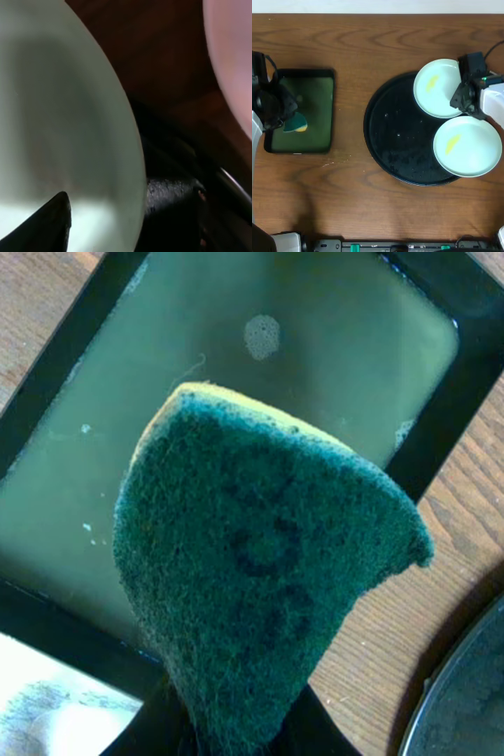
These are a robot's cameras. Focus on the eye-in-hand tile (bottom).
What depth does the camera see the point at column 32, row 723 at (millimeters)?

about 246 mm

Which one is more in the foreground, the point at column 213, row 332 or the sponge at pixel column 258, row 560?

the sponge at pixel column 258, row 560

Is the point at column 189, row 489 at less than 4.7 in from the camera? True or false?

true

